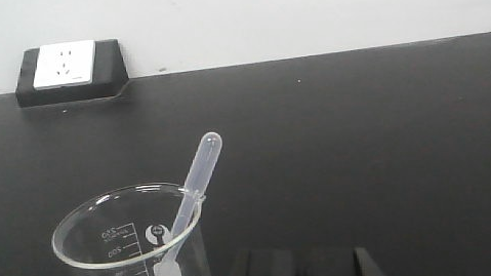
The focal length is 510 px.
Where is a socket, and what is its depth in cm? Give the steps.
Location: (66, 65)
Opposite edges: (36, 67), (93, 61)
Size in the image = sqrt((93 - 36)^2 + (67 - 61)^2) = 57 px
Real size ≈ 8.7 cm
Distance from the camera = focal length * real size / size in the image = 510 * 8.7 / 57 = 77.8 cm
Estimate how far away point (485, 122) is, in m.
0.55
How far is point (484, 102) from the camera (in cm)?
60.4
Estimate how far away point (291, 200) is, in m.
0.45
